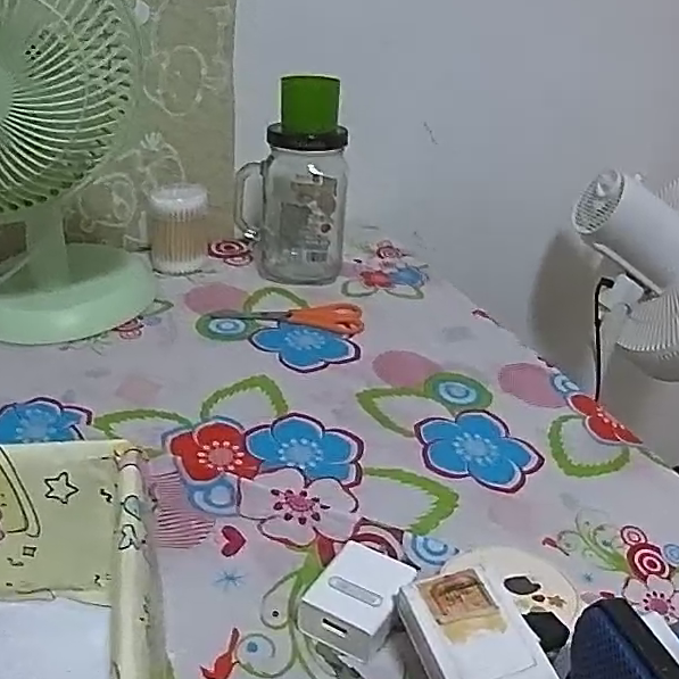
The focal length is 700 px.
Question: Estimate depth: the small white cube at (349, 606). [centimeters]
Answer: 30.2 cm

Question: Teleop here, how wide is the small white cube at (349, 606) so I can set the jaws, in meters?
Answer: 0.040 m

